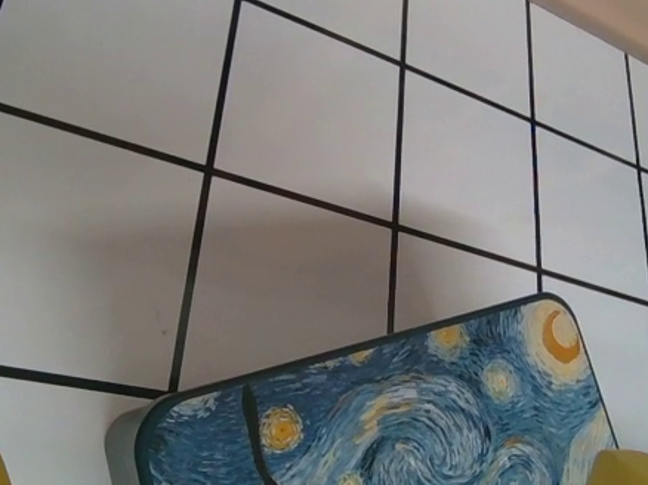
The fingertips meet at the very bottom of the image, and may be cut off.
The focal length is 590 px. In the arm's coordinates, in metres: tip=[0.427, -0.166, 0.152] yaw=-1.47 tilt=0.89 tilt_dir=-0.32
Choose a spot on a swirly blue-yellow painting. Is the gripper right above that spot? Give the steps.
Swirly blue-yellow painting: at (400, 476)
Spot straight below the gripper: (178, 471)
Offset right in the picture ≈ 0.068 m
Offset up in the picture ≈ -0.002 m
Picture right, in the arm's axes = (cos(yaw), sin(yaw)) = (cos(-1.47), sin(-1.47)) = (0.101, -0.995)
Picture up, in the arm's axes = (-sin(yaw), cos(yaw)) = (0.995, 0.101)
Move = offset right · picture right + offset up · picture up = 0.068 · (0.101, -0.995) + (-0.002) · (0.995, 0.101) = (0.005, -0.068) m
Goal = tip + move = (0.427, -0.166) + (0.005, -0.068) = (0.432, -0.234) m
Distance to move = √(0.005² + (-0.068)²) = 0.068 m
Lined up (within 0.02 m)? 0.068 ≥ 0.02, so no
